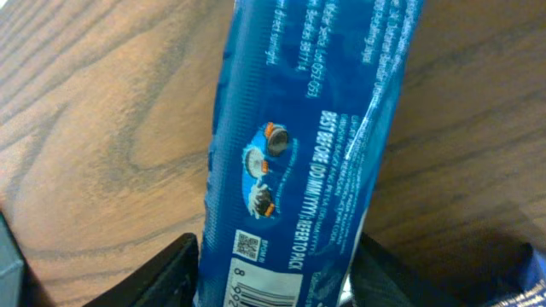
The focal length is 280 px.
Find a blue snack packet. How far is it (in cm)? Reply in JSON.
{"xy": [310, 83], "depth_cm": 5.4}
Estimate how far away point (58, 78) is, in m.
0.133
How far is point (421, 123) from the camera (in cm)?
8.5
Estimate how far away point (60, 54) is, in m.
0.130
